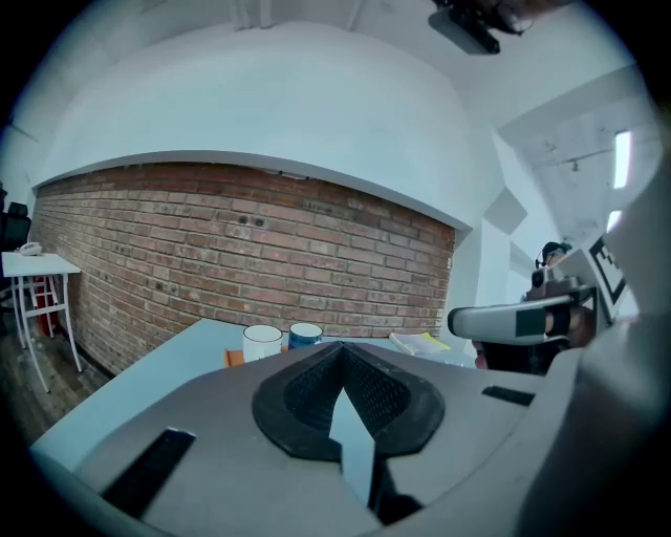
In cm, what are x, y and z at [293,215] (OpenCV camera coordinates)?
(-18.5, -21.9, 63.1)

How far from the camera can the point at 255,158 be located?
488mm

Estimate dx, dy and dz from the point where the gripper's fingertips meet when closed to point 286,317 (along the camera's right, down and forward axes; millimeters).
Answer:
(-221, 155, 525)

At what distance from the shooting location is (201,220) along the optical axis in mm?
538

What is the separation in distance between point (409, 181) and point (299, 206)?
1.591ft

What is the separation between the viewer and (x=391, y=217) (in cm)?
73.6

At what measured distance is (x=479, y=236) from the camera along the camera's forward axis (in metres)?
0.679

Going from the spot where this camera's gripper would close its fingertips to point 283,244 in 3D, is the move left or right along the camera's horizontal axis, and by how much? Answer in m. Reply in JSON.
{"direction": "left", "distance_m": 0.228}

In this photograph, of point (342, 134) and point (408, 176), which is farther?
point (408, 176)

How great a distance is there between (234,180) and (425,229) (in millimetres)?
963

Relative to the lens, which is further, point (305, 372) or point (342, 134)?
point (342, 134)

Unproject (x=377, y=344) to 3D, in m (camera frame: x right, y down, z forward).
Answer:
(0.183, 0.346, 0.662)

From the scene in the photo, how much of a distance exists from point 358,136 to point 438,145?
0.497 metres

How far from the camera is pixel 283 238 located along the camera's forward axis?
2.050 feet

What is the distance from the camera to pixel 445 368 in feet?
0.210

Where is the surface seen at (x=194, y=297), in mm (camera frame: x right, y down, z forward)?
(-611, 127, 537)

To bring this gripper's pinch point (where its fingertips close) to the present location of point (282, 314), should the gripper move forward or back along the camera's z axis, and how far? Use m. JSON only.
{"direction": "forward", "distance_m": 0.520}

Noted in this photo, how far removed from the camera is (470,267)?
71.7 centimetres

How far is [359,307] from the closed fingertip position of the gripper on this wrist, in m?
0.619

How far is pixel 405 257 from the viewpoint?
29.93 inches

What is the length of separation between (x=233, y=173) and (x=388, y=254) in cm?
80.0

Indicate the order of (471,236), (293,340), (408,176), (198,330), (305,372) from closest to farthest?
(305,372)
(293,340)
(198,330)
(408,176)
(471,236)

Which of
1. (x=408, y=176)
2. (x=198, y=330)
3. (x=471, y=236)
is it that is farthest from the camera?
(x=471, y=236)

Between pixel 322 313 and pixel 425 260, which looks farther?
pixel 425 260

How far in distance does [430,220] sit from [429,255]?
0.197 meters

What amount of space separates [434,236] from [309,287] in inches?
28.69

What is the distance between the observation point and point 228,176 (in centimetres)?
55.4
